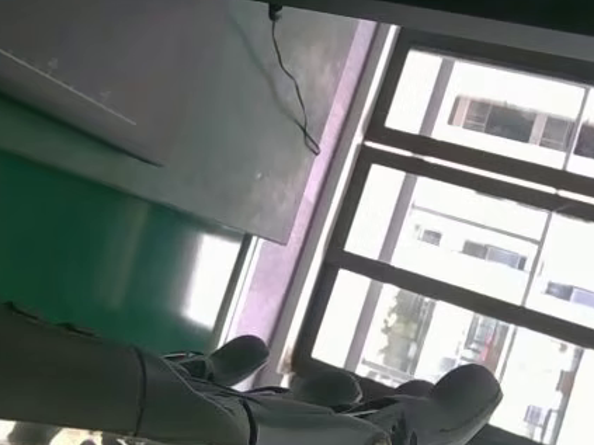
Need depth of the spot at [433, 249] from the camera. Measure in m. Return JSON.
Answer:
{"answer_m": 1.645}
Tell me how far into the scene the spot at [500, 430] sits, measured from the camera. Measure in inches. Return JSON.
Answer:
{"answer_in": 60.2}
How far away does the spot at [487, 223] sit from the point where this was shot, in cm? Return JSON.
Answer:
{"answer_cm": 160.9}
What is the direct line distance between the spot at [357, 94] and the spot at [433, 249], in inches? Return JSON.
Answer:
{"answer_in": 18.7}
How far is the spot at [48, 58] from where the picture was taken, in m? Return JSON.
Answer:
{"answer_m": 0.305}
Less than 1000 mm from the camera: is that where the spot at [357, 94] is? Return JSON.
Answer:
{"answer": false}
